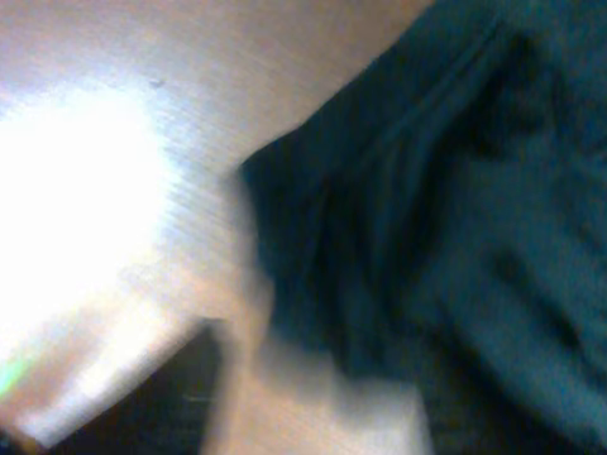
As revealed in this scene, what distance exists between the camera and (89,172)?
226 millimetres

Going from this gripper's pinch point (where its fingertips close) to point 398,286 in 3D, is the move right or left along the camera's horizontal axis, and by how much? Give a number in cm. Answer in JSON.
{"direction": "right", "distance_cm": 4.1}

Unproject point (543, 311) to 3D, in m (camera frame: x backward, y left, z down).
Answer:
(-0.167, -0.100, 0.035)

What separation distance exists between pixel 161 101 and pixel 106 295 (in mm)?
135

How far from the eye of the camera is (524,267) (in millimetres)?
163

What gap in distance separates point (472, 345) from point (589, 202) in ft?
0.257

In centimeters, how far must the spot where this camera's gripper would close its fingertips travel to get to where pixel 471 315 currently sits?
11.0

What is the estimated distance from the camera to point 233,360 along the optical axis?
246mm

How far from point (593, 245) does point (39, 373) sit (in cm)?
37.7

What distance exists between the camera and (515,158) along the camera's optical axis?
0.496ft

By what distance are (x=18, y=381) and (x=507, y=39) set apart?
41.3 centimetres

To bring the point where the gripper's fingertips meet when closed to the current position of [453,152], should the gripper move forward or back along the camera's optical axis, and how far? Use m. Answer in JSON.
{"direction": "forward", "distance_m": 0.064}

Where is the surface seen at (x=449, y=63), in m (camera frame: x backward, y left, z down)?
(-0.147, -0.053, -0.060)

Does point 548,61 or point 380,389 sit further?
point 380,389

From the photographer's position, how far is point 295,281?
0.208 metres

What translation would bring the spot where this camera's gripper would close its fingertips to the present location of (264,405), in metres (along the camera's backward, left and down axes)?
(-0.158, 0.026, 0.075)

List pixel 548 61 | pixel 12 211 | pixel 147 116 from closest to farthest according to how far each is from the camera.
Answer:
pixel 548 61 → pixel 147 116 → pixel 12 211

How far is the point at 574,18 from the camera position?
0.130 meters

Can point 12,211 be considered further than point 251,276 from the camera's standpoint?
Yes

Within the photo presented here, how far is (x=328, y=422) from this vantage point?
240mm

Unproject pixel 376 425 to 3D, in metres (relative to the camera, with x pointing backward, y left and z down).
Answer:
(-0.228, -0.041, 0.111)

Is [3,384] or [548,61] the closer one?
[548,61]

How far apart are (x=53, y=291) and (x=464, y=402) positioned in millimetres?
286

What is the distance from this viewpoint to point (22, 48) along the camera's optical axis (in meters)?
0.208

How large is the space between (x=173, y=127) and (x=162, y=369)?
0.148 meters

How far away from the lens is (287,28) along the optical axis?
0.530 ft

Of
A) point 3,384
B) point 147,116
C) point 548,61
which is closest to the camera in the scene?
point 548,61
